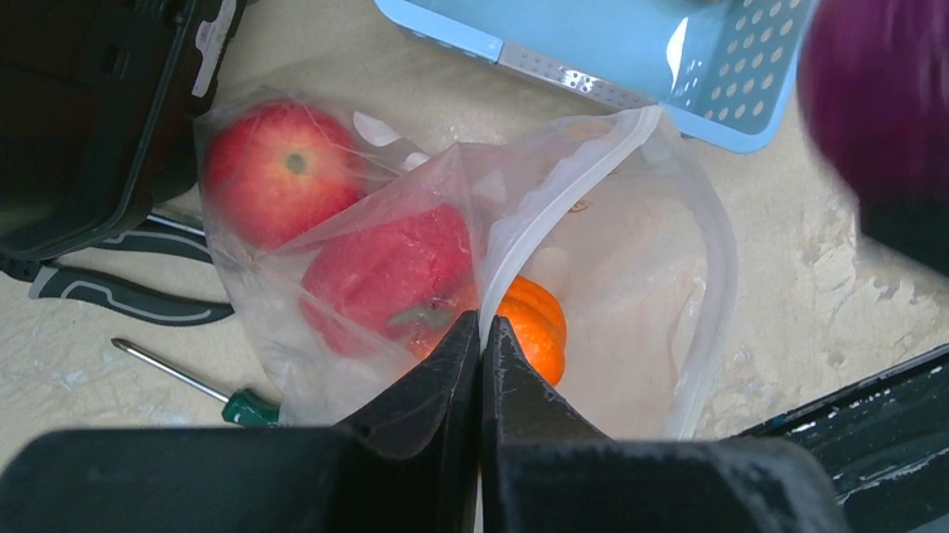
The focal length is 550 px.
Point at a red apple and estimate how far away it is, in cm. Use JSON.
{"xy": [281, 174], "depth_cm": 24.7}
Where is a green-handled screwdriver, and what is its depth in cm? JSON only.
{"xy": [243, 405], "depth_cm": 31.3}
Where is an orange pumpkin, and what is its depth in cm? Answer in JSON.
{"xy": [533, 325], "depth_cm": 23.0}
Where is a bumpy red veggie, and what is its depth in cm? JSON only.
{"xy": [393, 275], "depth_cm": 24.6}
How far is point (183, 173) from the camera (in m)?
0.283
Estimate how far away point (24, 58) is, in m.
0.154
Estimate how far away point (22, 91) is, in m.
0.154
